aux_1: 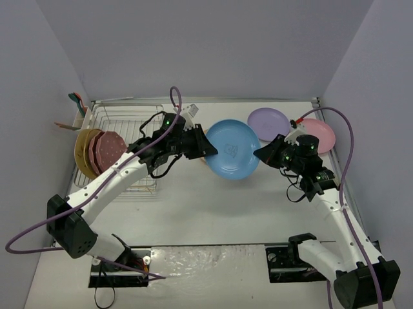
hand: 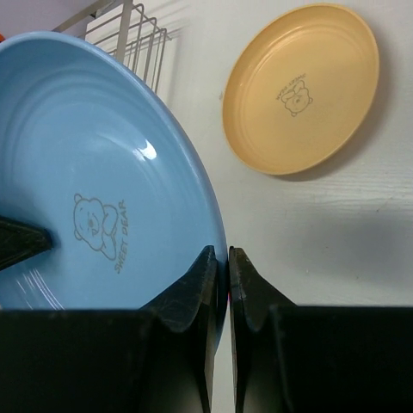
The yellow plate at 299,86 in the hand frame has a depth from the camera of 15.8 in.
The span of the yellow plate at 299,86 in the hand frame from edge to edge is 7.6 in.
